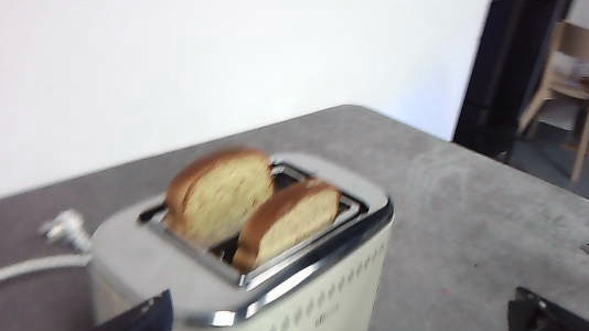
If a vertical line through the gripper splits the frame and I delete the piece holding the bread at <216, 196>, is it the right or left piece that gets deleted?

Left

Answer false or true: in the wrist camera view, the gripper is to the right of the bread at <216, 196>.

True

